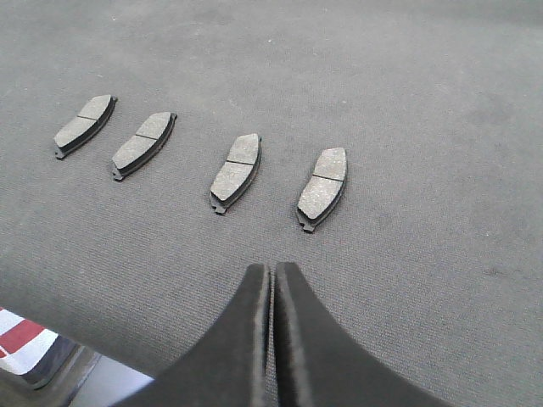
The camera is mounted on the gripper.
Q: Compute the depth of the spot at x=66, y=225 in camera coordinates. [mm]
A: The spot at x=66, y=225 sits about 429 mm away.
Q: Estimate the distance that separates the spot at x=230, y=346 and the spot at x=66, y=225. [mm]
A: About 403 mm apart.
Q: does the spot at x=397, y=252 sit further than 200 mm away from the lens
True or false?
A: True.
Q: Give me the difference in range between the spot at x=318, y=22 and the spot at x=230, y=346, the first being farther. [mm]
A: 570 mm, approximately.
